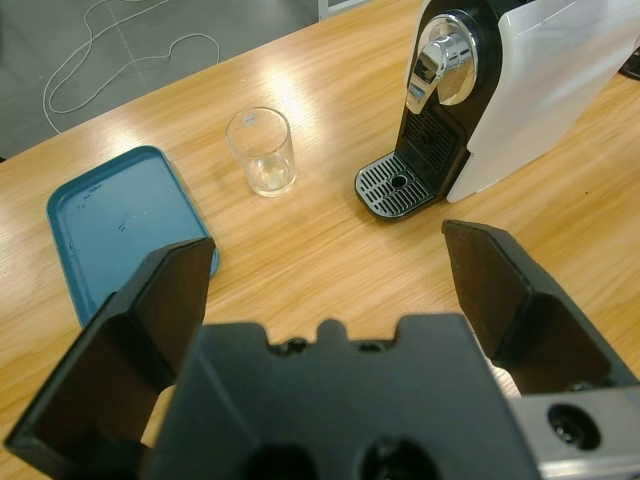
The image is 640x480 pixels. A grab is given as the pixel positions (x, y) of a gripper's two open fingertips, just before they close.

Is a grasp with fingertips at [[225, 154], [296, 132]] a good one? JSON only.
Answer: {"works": true}

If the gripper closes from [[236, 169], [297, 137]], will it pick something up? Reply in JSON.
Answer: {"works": true}

